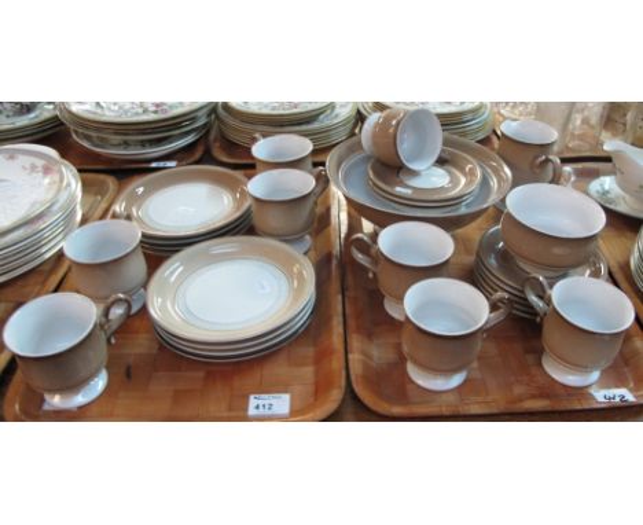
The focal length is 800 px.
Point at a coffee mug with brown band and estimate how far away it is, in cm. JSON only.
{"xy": [579, 326], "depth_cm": 70.4}
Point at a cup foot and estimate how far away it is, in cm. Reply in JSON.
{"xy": [79, 393], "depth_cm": 74.3}
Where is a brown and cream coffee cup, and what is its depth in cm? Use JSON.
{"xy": [447, 330], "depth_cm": 76.3}
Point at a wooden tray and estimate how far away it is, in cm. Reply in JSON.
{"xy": [219, 384], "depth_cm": 76.3}
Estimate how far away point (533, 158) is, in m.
0.948
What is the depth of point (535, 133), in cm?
98.8
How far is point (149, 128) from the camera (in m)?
1.084
